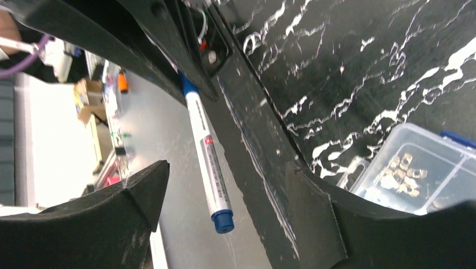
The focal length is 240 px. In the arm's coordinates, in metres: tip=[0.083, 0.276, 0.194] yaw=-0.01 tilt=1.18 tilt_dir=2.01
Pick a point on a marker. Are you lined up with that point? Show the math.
Marker: pixel (214, 182)
Going straight down, the gripper lands at: (225, 165)
Gap right in the image ≈ 0.015 m (measured in the arm's xy plane; from this camera angle, the point appears left of the landing spot)
Gap up in the image ≈ -0.009 m
Image right, in the arm's axes = (cos(yaw), sin(yaw)) = (cos(-0.01), sin(-0.01)) = (1.000, -0.010)
Image up, in the arm's axes = (-sin(yaw), cos(yaw)) = (0.010, 1.000)
Move = gap right × image right + gap up × image up = 0.015 × (1.000, -0.010) + (-0.009) × (0.010, 1.000) = (0.015, -0.009) m
New position = tip + move = (0.083, 0.276) + (0.015, -0.009) = (0.098, 0.267) m
Length of the move = √(0.015² + (-0.009)²) = 0.017 m
Lined up (within 0.02 m)? 0.017 < 0.02, so yes
